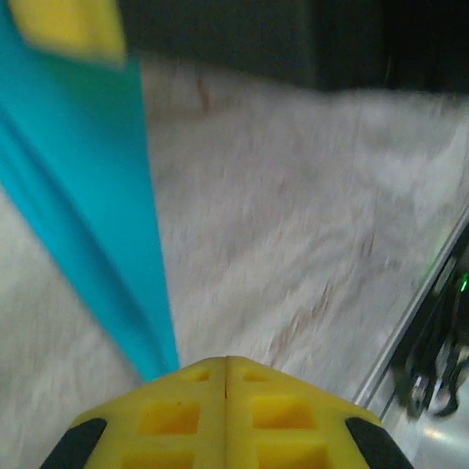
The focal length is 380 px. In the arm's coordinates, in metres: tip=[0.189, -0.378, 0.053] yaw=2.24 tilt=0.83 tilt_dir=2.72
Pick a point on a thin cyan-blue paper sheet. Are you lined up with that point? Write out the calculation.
Thin cyan-blue paper sheet: at (63, 121)
Going straight down, the gripper lands at: (141, 339)
Gap right in the image ≈ -0.023 m
Gap up in the image ≈ 0.063 m
Image right, in the arm's axes = (cos(yaw), sin(yaw)) = (cos(2.24), sin(2.24)) = (-0.620, 0.784)
Image up, in the arm's axes = (-sin(yaw), cos(yaw)) = (-0.784, -0.620)
Move = gap right * image right + gap up * image up = -0.023 * (-0.620, 0.784) + 0.063 * (-0.784, -0.620) = (-0.035, -0.057) m
Target = tip + move = (0.189, -0.378) + (-0.035, -0.057) = (0.154, -0.435) m
Length of the move = sqrt((-0.035)^2 + (-0.057)^2) = 0.067 m
Lined up (within 0.02 m)? 0.067 >= 0.02, so no
